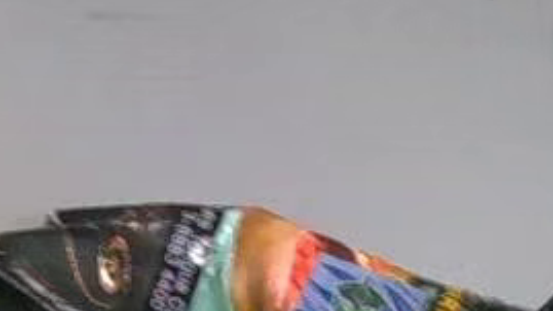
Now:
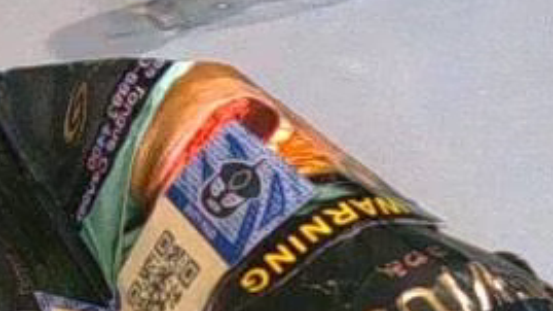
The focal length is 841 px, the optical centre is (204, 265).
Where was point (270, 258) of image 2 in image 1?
moved
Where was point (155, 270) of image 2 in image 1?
moved
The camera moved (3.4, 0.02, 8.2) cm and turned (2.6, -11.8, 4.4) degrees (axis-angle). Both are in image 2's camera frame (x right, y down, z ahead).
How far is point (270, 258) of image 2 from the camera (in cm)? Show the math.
In image 1: it moved, so can't triangulate
Depth: about 8.5 cm
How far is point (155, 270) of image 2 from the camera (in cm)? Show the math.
In image 1: it moved, so can't triangulate
Depth: about 9.7 cm
